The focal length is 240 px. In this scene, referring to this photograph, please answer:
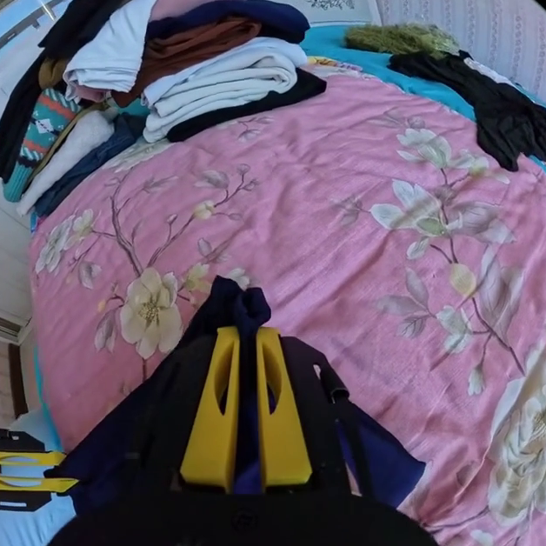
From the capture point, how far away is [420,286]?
0.687 feet

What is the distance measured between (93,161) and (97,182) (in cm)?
11.9

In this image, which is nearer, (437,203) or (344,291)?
(344,291)

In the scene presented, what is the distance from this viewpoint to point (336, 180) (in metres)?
0.281

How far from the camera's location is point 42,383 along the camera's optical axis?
22.7 cm

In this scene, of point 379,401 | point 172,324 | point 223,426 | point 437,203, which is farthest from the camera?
point 437,203

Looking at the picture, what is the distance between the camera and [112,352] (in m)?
0.214

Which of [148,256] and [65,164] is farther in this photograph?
[65,164]

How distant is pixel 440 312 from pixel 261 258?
177mm

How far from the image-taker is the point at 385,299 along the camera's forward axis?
208mm

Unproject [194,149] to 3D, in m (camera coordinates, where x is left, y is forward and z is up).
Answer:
(0.124, 0.378, 0.212)

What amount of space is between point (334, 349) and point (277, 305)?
0.202 ft

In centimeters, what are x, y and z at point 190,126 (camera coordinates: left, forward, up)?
(14.1, 40.4, 27.9)

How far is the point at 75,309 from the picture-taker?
0.255 meters

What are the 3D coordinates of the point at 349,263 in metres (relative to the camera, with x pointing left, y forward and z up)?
(-0.073, 0.228, 0.010)

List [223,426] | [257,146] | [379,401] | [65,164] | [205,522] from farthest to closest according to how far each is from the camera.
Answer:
[65,164], [257,146], [379,401], [223,426], [205,522]

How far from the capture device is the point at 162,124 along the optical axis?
1.285 feet

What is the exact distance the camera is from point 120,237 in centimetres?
29.1

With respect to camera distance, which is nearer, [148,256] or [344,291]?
[344,291]

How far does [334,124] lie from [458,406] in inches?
15.29

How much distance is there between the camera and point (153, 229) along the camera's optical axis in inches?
11.08

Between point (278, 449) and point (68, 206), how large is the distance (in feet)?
1.891

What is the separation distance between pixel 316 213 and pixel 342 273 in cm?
7.5
